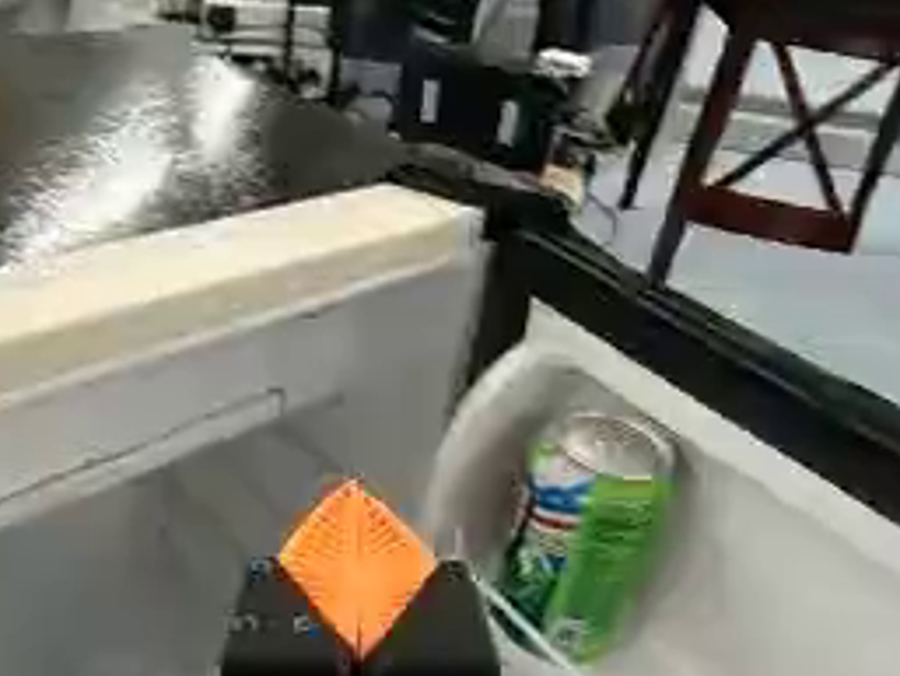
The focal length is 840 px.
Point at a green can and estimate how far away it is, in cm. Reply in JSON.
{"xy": [597, 488], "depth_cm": 35.7}
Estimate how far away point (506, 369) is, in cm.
40.3
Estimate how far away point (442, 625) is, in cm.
14.9
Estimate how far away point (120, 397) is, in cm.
42.3
